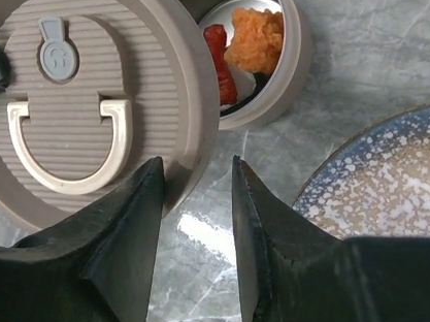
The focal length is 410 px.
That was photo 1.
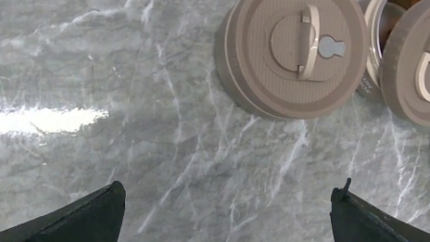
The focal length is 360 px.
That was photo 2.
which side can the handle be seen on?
right
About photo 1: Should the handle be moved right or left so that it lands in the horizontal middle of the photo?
right
